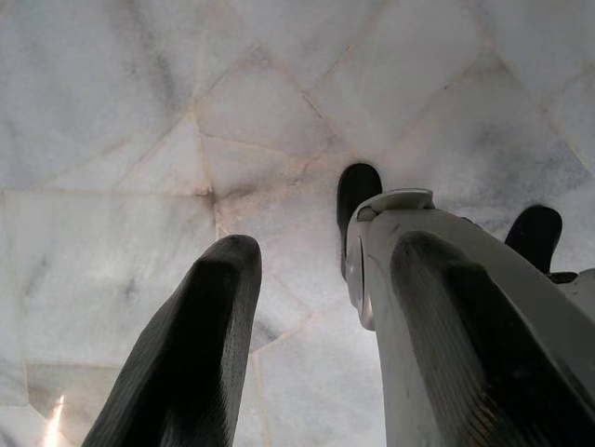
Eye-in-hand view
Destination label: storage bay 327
> From where this photo was taken, how far away is the pale tiled floor near (120, 120)?
62.7cm
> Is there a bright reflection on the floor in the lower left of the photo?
Yes, a bright reflection shows on the floor there.
> Distance of the surface at (138, 345) relative to the surface at (297, 358)?
64.0cm
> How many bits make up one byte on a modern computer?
Eight bits
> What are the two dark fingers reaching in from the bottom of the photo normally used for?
Gripping and holding objects
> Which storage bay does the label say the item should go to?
Bay 327
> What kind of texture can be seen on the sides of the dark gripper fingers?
The sides of the fingers have fine, closely spaced ridges.
